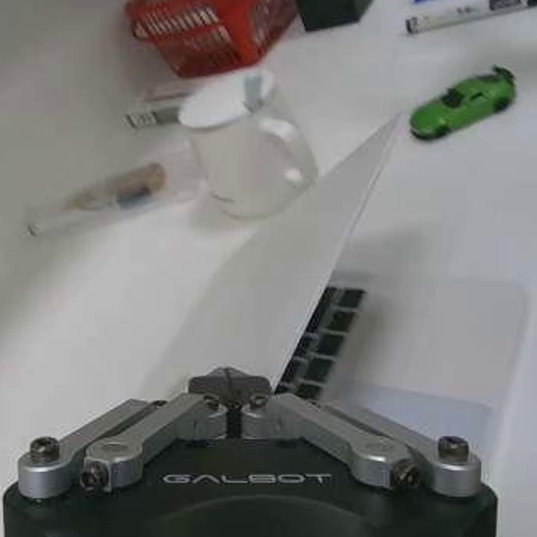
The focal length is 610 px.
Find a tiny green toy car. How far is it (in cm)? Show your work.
Location: (481, 97)
Opposite edges: (454, 85), (471, 124)
Span in the image = sqrt((471 - 454)**2 + (124 - 85)**2) = 43 px
Physical span ~ 3.4 cm
Distance from the camera = focal length * physical span / span in the image = 610 * 3.4 / 43 = 48.2 cm
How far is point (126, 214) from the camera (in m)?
0.60
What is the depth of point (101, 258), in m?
0.58
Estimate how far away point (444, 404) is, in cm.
31.4
